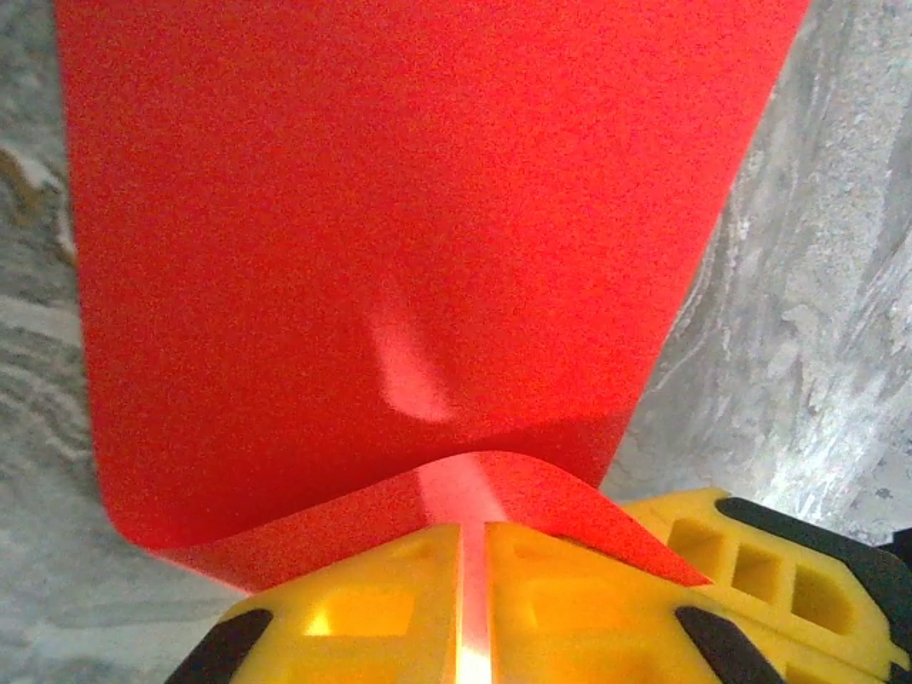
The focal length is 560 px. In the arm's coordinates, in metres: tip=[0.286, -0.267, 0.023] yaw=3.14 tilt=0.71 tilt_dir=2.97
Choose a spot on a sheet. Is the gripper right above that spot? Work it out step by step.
Sheet: pixel (399, 214)
Going straight down, the gripper lands at: (439, 521)
Gap right in the picture ~ -0.004 m
Gap up in the picture ~ 0.057 m
Picture right, in the arm's axes = (cos(yaw), sin(yaw)) = (cos(3.14), sin(3.14)) = (-1.000, 0.002)
Picture up, in the arm's axes = (-sin(yaw), cos(yaw)) = (-0.002, -1.000)
Move = gap right * picture right + gap up * picture up = -0.004 * (-1.000, 0.002) + 0.057 * (-0.002, -1.000) = (0.004, -0.057) m
Goal = tip + move = (0.286, -0.267) + (0.004, -0.057) = (0.290, -0.324) m
Distance to move = sqrt(0.004**2 + (-0.057)**2) = 0.057 m
Lined up (within 0.02 m)? 0.057 >= 0.02, so no
